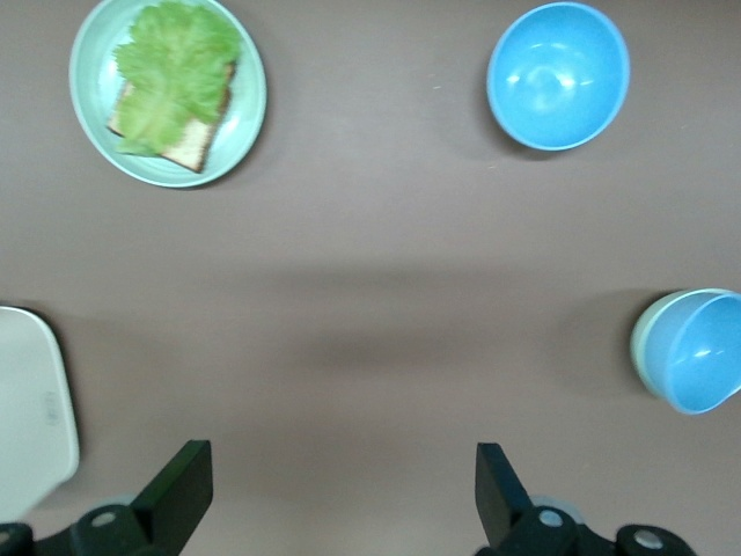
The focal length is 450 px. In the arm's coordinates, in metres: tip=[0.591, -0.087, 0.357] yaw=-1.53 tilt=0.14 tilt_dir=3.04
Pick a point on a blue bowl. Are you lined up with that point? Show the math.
Blue bowl: pixel (688, 321)
Spot straight below the gripper: (371, 266)
Offset right in the image ≈ 0.323 m
Offset up in the image ≈ -0.046 m
Image right, in the arm's axes = (cos(yaw), sin(yaw)) = (cos(-1.53), sin(-1.53)) = (0.041, -0.999)
Image up, in the arm's axes = (-sin(yaw), cos(yaw)) = (0.999, 0.041)
Move = offset right * image right + offset up * image up = 0.323 * (0.041, -0.999) + (-0.046) * (0.999, 0.041) = (-0.033, -0.325) m
Target = tip + move = (0.591, -0.087) + (-0.033, -0.325) = (0.558, -0.412) m
Distance to move = sqrt((-0.033)^2 + (-0.325)^2) = 0.327 m
Lined up (within 0.02 m)? 0.327 >= 0.02, so no
